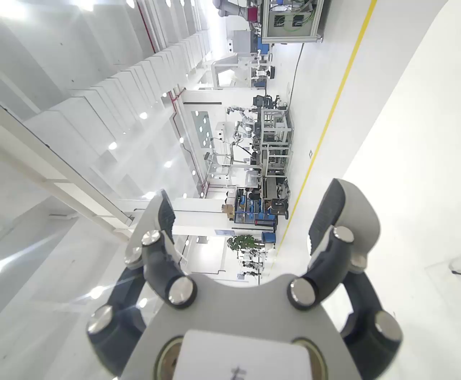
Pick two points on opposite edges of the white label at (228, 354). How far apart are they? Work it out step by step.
Physical span: about 3.5 cm
Edges: (179, 354), (308, 354)
Apparent span = 308 - 179 = 129 px
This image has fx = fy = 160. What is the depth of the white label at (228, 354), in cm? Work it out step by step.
Distance = focal length * physical span / apparent span = 160 * 3.5 / 129 = 4.3 cm
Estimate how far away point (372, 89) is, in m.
1.363
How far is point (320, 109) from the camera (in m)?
2.410
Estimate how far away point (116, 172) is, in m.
4.067
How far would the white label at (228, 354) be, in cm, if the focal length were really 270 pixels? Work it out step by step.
Distance = focal length * physical span / apparent span = 270 * 3.5 / 129 = 7.3 cm
